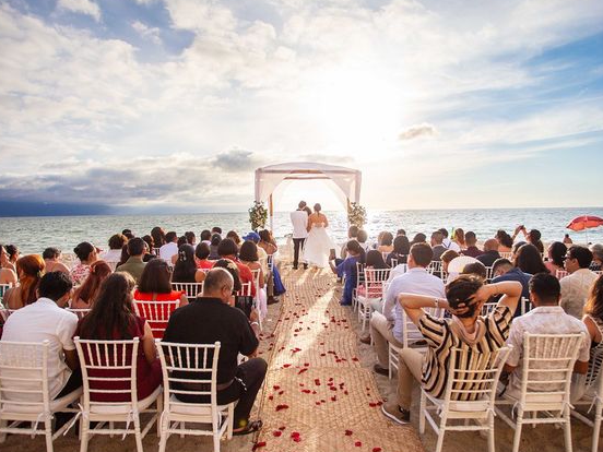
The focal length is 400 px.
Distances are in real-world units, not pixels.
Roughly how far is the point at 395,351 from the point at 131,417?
272 cm

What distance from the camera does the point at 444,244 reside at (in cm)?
763

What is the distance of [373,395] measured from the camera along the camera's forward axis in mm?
4181

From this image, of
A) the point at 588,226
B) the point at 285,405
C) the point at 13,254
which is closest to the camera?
the point at 285,405

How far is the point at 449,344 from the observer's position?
288cm

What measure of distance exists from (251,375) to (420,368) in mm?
1432

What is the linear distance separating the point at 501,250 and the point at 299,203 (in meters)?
6.66

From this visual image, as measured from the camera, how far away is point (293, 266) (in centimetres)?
1282

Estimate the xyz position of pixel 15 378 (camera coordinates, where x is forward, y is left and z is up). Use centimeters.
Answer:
(285, 200, -107)

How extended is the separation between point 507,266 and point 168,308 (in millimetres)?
3740

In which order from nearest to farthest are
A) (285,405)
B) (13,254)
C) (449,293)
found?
(449,293), (285,405), (13,254)

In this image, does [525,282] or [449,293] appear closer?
[449,293]

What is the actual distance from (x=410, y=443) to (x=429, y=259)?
73.9 inches

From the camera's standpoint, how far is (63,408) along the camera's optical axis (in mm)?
3133

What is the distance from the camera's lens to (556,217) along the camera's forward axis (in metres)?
67.6

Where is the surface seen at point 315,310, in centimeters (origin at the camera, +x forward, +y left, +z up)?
(764, -27, -164)

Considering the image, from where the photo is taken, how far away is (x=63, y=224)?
2639 inches

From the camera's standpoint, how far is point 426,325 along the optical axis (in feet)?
9.53

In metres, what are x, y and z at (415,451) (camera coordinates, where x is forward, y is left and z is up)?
(3.17, -0.93, -1.84)

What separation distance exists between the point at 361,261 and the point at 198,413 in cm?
503

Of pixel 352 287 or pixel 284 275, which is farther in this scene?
pixel 284 275

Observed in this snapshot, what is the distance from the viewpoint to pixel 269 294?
8.40 metres

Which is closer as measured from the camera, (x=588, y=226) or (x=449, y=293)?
(x=449, y=293)
